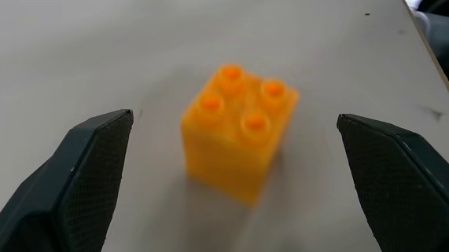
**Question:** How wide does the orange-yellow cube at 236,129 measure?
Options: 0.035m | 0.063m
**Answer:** 0.035m

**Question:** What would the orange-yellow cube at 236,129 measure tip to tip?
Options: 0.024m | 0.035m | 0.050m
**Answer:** 0.050m

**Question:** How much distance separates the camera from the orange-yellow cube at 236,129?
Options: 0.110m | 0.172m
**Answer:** 0.110m

